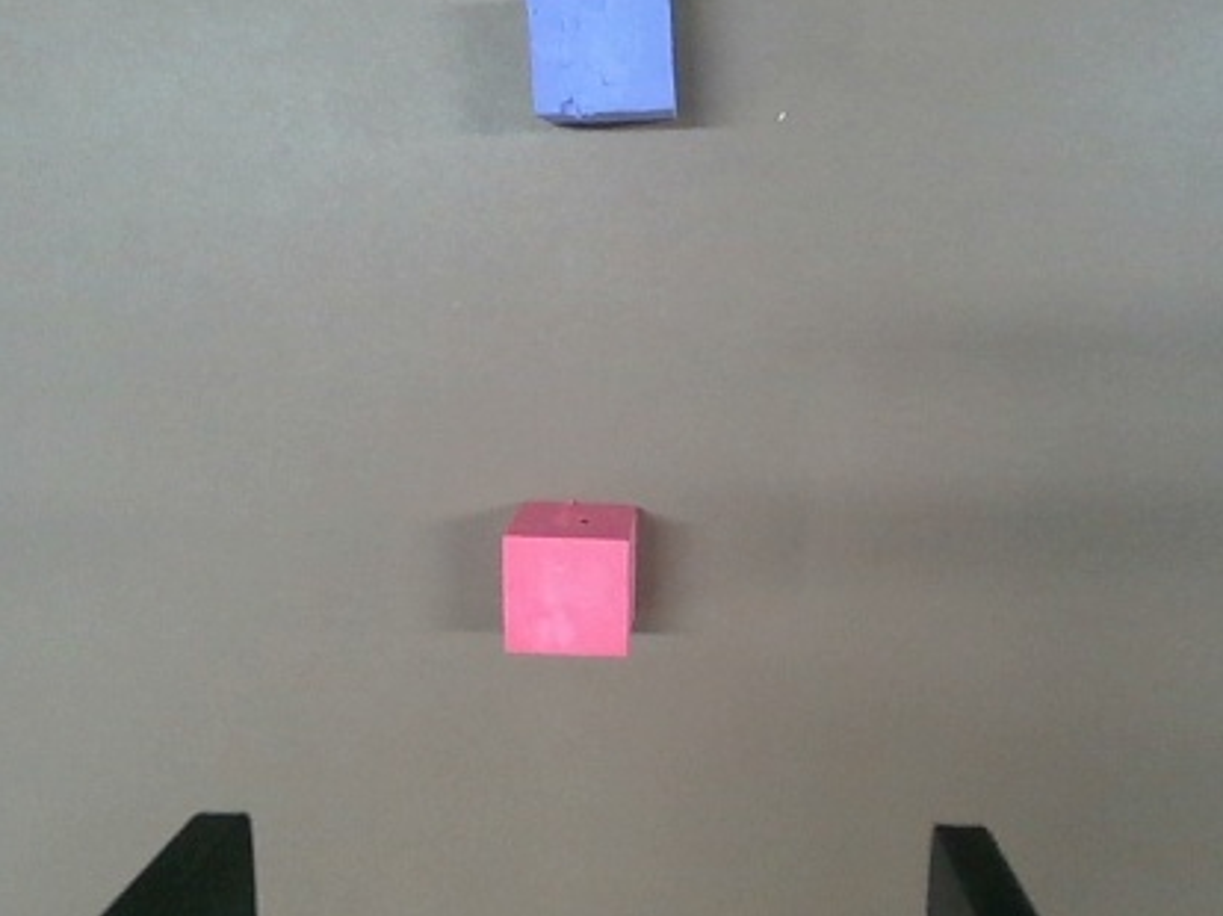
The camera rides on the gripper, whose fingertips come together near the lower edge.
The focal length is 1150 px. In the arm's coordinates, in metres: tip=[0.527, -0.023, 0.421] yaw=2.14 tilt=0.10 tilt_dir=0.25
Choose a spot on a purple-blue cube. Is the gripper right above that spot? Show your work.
Purple-blue cube: at (604, 42)
Spot straight below the gripper: (669, 428)
Gap right in the picture: about -0.022 m
Gap up in the picture: about 0.178 m
Picture right, in the arm's axes = (cos(yaw), sin(yaw)) = (cos(2.14), sin(2.14)) = (-0.539, 0.842)
Picture up, in the arm's axes = (-sin(yaw), cos(yaw)) = (-0.842, -0.539)
Move = gap right * picture right + gap up * picture up = -0.022 * (-0.539, 0.842) + 0.178 * (-0.842, -0.539) = (-0.138, -0.114) m
New position = tip + move = (0.527, -0.023) + (-0.138, -0.114) = (0.389, -0.137) m
Distance to move = sqrt((-0.138)^2 + (-0.114)^2) = 0.179 m
Lined up (within 0.02 m)? 0.179 >= 0.02, so no
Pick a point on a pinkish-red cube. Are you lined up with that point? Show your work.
Pinkish-red cube: at (565, 577)
Spot straight below the gripper: (669, 428)
Gap right in the picture: about -0.049 m
Gap up in the picture: about -0.062 m
Picture right, in the arm's axes = (cos(yaw), sin(yaw)) = (cos(2.14), sin(2.14)) = (-0.539, 0.842)
Picture up, in the arm's axes = (-sin(yaw), cos(yaw)) = (-0.842, -0.539)
Move = gap right * picture right + gap up * picture up = -0.049 * (-0.539, 0.842) + (-0.062) * (-0.842, -0.539) = (0.079, -0.008) m
New position = tip + move = (0.527, -0.023) + (0.079, -0.008) = (0.606, -0.031) m
Distance to move = sqrt(0.079^2 + (-0.008)^2) = 0.079 m
Lined up (within 0.02 m)? 0.079 >= 0.02, so no
